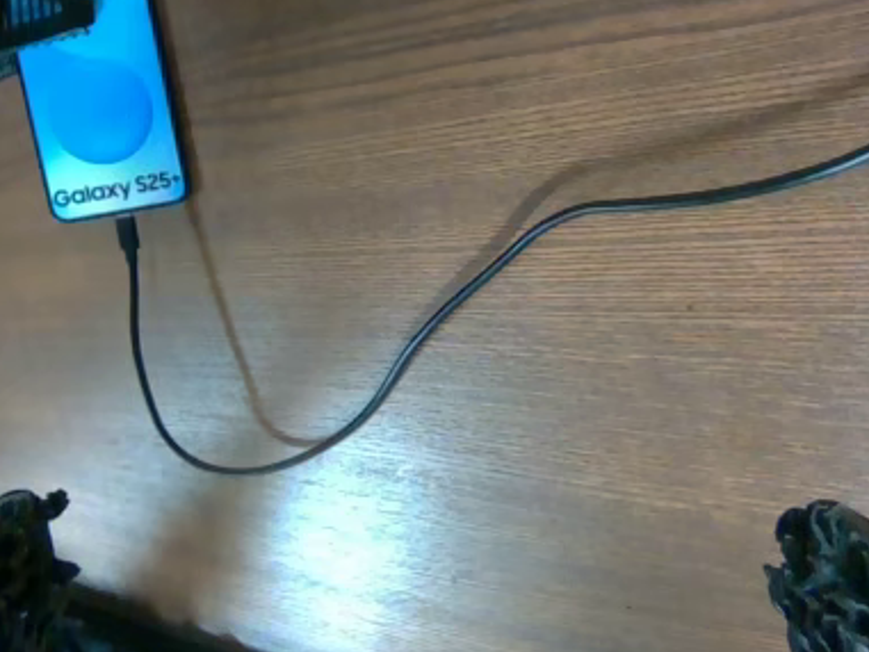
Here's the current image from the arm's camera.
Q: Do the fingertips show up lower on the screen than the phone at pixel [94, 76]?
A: Yes.
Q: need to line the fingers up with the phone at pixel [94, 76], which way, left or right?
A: Hmm, left.
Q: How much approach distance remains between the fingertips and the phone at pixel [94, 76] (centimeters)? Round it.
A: About 33 cm, forward only.
